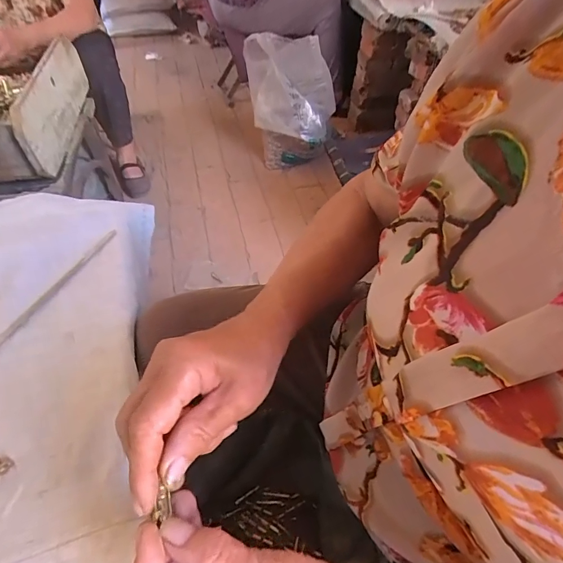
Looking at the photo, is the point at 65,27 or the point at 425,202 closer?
the point at 425,202

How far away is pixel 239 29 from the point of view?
63.83 inches

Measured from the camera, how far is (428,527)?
0.284 m

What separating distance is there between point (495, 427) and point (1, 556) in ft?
1.128

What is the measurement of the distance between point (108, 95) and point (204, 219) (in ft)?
1.563

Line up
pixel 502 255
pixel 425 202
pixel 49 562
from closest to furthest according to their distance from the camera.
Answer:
1. pixel 502 255
2. pixel 425 202
3. pixel 49 562

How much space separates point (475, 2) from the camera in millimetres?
1423

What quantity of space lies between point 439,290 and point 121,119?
134.5 centimetres

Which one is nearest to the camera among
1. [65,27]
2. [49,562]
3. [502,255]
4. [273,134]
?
[502,255]

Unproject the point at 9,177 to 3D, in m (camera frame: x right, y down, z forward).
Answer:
(-0.549, -0.209, 0.780)

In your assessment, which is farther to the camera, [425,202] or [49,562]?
[49,562]

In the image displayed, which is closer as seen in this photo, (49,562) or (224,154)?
(49,562)

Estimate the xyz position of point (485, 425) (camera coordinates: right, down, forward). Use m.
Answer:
(0.098, 0.069, 0.186)

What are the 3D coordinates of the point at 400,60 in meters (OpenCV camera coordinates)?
(0.449, -0.831, 1.457)

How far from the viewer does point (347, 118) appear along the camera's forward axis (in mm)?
1777

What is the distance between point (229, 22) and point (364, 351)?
167.4 centimetres

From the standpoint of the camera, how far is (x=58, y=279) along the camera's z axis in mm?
440

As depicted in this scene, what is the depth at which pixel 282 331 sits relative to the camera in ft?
0.937

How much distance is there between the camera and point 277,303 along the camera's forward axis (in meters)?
0.305

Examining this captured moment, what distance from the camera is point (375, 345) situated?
266 mm

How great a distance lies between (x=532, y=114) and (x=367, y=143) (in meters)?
1.051

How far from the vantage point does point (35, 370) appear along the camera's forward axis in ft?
1.225

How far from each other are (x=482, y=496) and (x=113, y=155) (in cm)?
149.6
